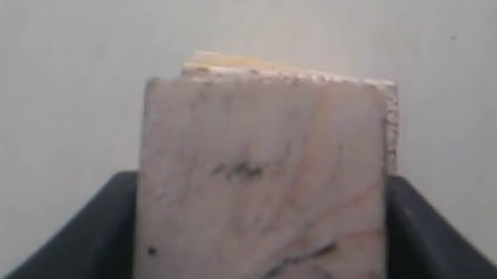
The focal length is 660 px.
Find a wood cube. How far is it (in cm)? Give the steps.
Position in the image: (263, 245)
Edge pixels: (138, 201), (383, 213)
Size in pixels = √((383 - 138)² + (213 - 201)²) = 245 px
Actual size ≈ 3.7 cm
Depth = focal length · actual size / size in pixels = 660 · 3.7 / 245 = 10.0 cm
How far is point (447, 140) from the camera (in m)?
0.330
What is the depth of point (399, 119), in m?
0.330
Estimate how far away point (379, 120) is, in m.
0.102
